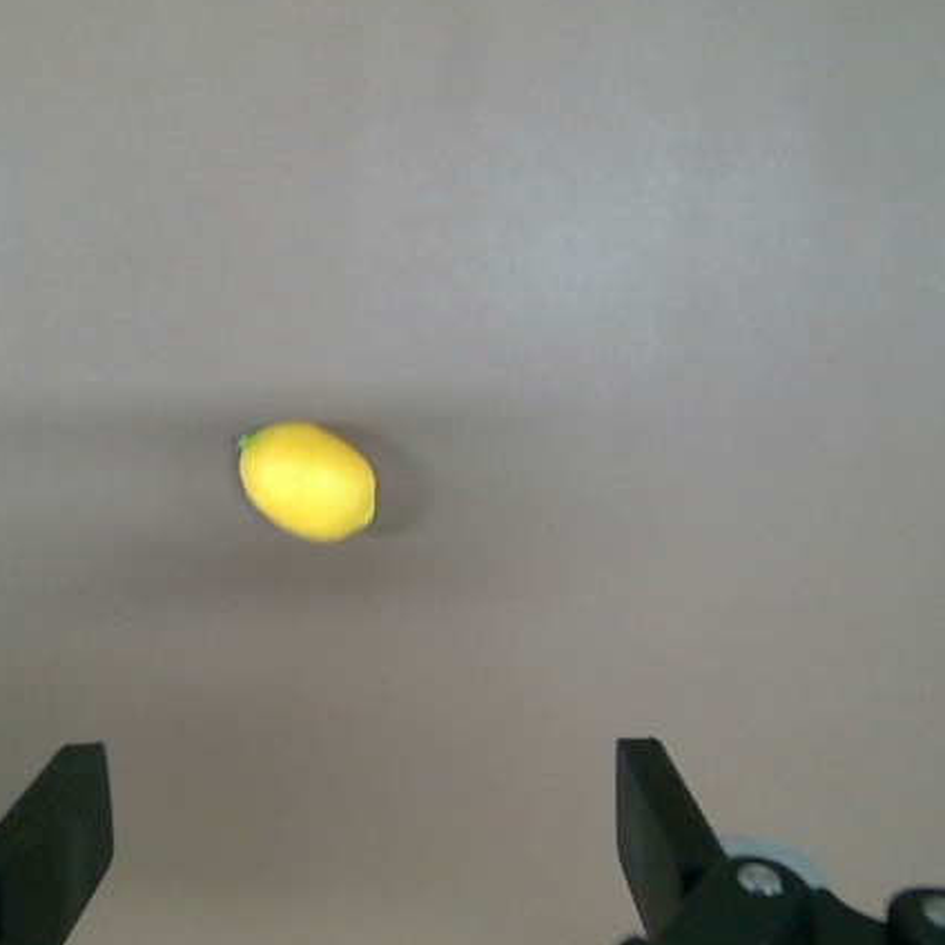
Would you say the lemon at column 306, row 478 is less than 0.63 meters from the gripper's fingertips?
Yes.
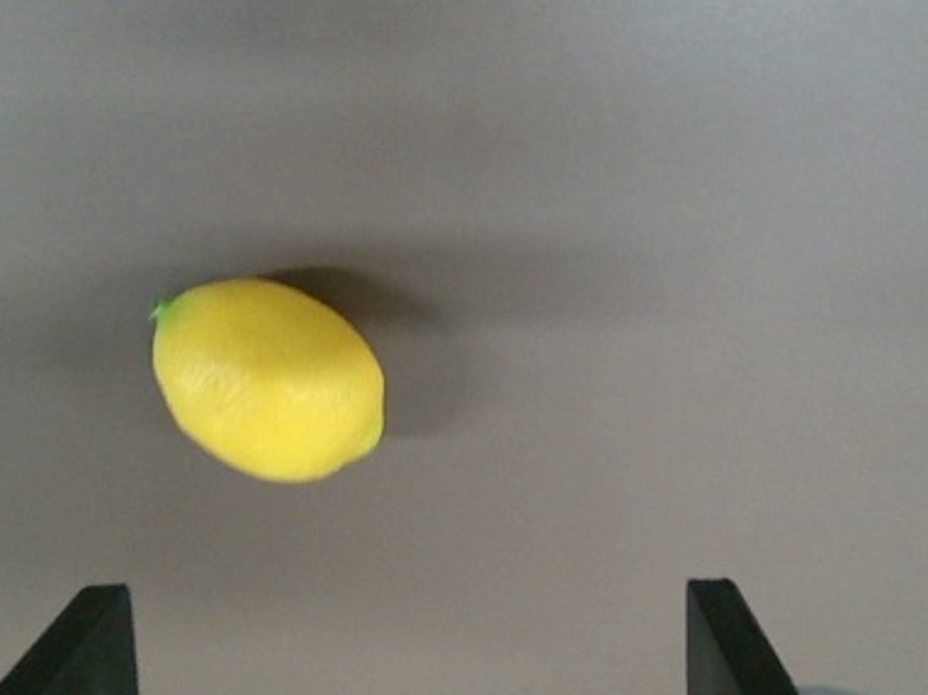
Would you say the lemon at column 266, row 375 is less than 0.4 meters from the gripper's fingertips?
Yes.
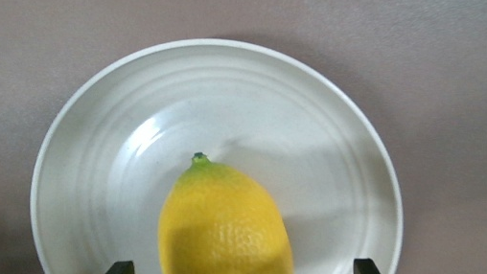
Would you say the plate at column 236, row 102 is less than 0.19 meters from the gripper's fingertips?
Yes.
